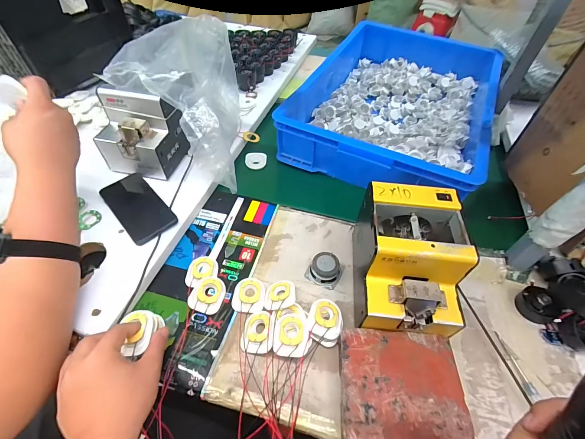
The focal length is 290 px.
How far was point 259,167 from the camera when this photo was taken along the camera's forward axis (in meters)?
0.686

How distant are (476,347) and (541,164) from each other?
0.360m

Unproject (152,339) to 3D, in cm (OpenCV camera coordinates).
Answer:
(-18.4, 15.8, 38.7)

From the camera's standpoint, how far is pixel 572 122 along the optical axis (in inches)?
18.76

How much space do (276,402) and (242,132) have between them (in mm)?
556

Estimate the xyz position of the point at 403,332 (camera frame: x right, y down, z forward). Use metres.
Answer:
(0.150, 0.152, 0.399)

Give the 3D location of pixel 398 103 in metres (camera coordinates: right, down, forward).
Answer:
(0.298, -0.328, 0.830)

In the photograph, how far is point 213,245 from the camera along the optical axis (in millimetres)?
535

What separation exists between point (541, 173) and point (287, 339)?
1.762 ft

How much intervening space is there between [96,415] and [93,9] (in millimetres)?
887

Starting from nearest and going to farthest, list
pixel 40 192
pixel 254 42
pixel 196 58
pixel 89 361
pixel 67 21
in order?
pixel 89 361
pixel 40 192
pixel 196 58
pixel 67 21
pixel 254 42

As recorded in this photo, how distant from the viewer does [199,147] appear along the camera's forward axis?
0.504 m

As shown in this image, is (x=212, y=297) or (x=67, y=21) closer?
(x=212, y=297)

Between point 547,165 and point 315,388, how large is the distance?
0.544 meters

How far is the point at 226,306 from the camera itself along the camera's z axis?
45.6cm

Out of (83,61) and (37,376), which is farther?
(83,61)

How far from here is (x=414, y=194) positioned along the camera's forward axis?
0.417 m

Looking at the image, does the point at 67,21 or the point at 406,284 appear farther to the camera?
the point at 67,21

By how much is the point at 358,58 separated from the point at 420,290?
84.3 centimetres

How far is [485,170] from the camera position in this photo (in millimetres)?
515

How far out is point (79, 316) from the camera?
1.350ft

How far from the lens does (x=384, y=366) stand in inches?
14.68

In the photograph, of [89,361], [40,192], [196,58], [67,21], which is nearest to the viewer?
[89,361]
